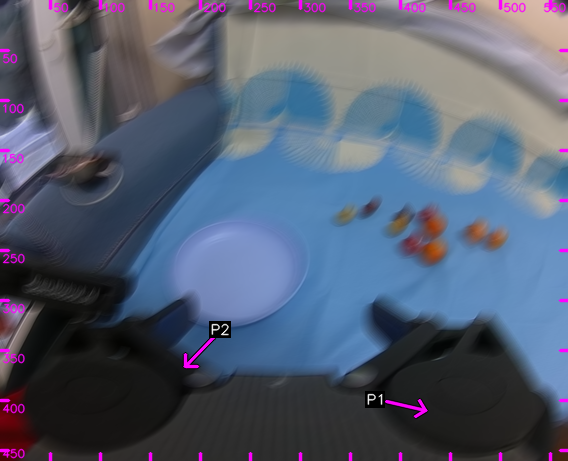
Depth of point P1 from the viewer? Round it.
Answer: 4 cm.
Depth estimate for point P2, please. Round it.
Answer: 6 cm.
